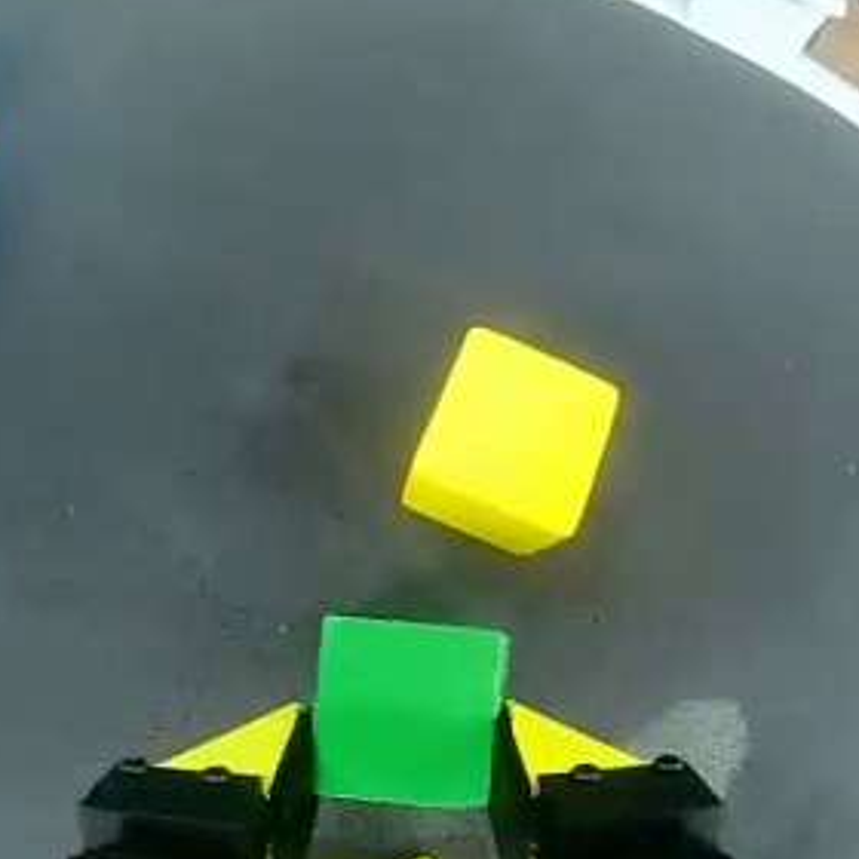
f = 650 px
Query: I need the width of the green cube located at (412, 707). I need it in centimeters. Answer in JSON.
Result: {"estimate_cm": 3.0}
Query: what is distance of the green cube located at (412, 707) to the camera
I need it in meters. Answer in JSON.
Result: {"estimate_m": 0.099}
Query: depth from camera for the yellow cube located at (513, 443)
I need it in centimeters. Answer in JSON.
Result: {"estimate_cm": 10.7}
